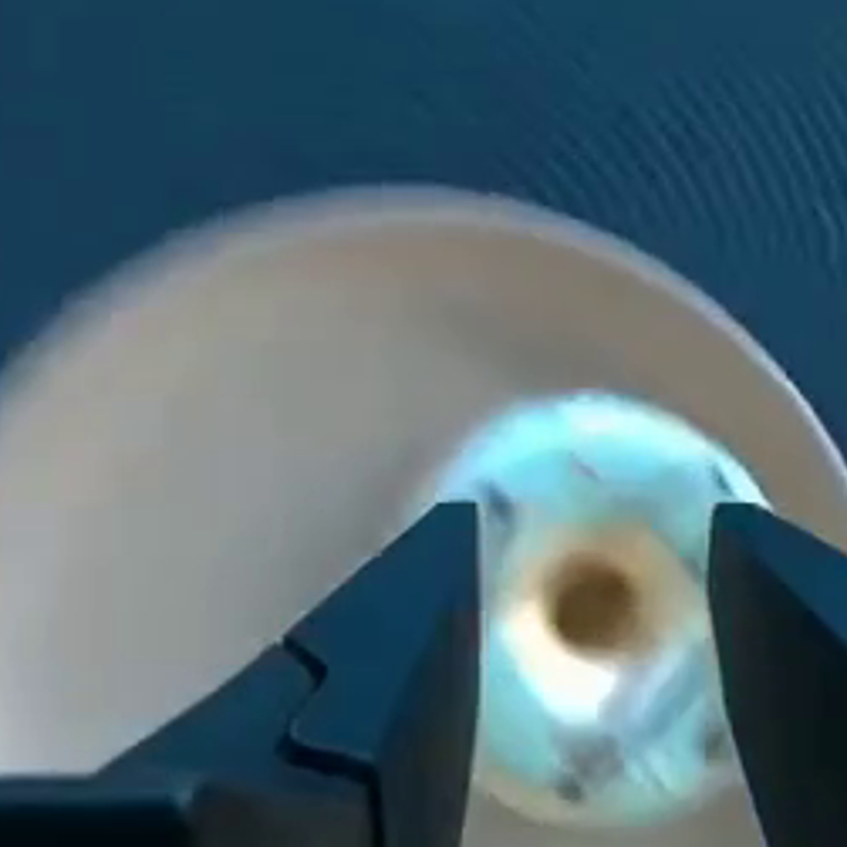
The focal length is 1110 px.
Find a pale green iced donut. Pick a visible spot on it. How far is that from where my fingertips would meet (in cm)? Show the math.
Where the fingertips would meet: at (617, 548), depth: about 10.9 cm
Pale green iced donut: at (592, 497), depth: about 21.1 cm
Forward = object depth - fingertip depth = 21.1 - 10.9 = 10.2 cm
Right of the fingertips: about 0.5 cm
Down from the fingertips: about 0.8 cm
Total distance = sqrt(forward^2 + right^2 + down^2) = sqrt(10.2^2 + 0.5^2 + 0.8^2) = 10.2 cm
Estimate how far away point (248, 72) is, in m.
0.27
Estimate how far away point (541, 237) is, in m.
0.23
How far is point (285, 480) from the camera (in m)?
0.24
